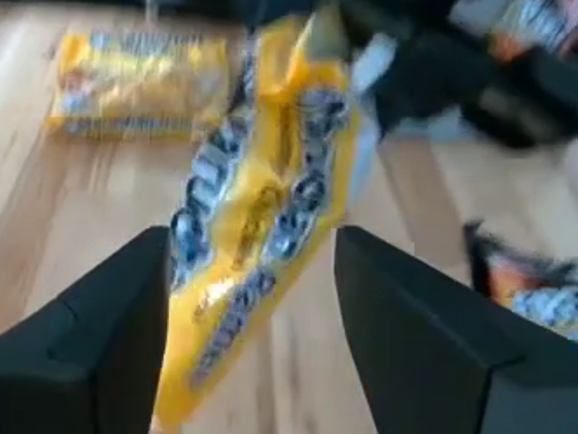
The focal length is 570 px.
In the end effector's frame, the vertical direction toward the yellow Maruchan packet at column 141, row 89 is down.
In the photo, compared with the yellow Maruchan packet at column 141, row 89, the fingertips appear lower.
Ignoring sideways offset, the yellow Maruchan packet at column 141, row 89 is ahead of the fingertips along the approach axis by 0.308 m.
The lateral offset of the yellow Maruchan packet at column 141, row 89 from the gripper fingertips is 0.060 m left.
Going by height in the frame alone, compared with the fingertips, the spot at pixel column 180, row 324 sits lower.
